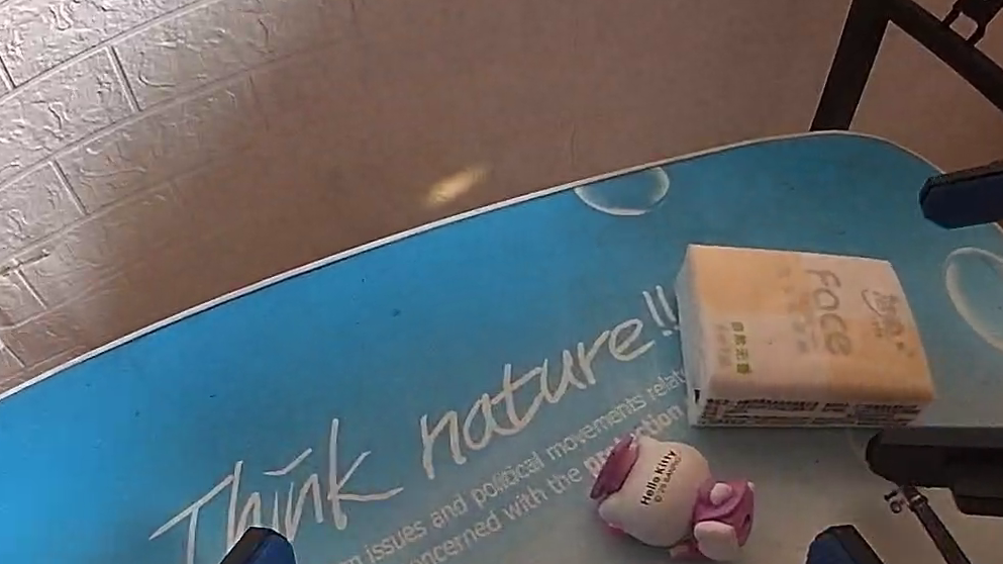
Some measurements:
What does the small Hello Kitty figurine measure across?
0.9 inches.

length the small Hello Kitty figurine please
1.4 inches.

